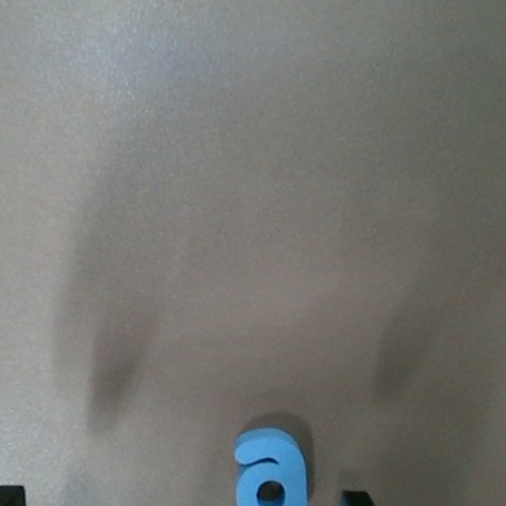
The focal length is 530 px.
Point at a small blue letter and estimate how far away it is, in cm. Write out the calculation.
Location: (270, 457)
Endpoints: (239, 479), (306, 477)
Span in pixels = √((306 − 239)² + (479 − 477)²) = 67 px
Physical span ≈ 2.2 cm
Depth = focal length × physical span / span in pixels = 530 × 2.2 / 67 = 17.4 cm
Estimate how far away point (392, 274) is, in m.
0.172
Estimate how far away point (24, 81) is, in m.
0.161
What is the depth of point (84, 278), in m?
0.171
